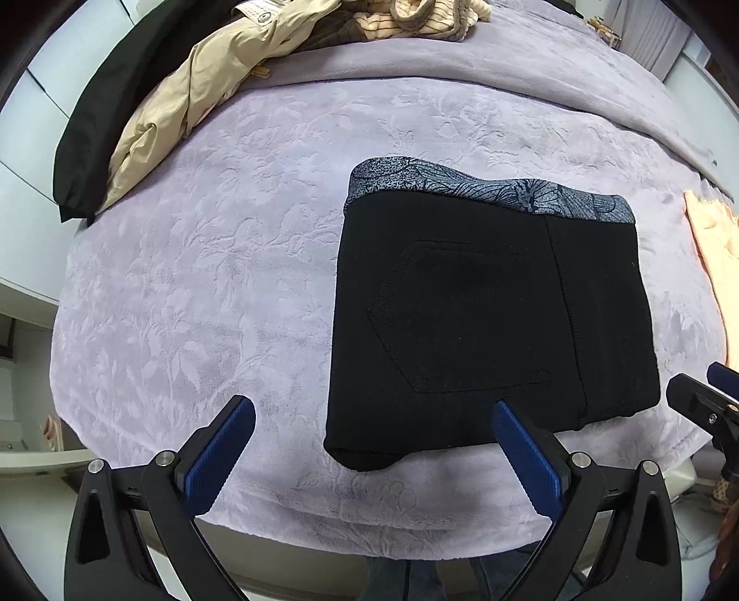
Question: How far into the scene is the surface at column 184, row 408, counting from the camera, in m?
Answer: 0.231 meters

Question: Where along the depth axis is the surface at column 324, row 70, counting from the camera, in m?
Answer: 0.311 meters

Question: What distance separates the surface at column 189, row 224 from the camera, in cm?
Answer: 28.0 centimeters

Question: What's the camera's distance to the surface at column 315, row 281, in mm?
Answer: 254 millimeters

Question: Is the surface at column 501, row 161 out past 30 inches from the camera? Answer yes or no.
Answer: No

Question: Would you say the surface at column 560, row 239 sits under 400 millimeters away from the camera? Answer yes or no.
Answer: Yes

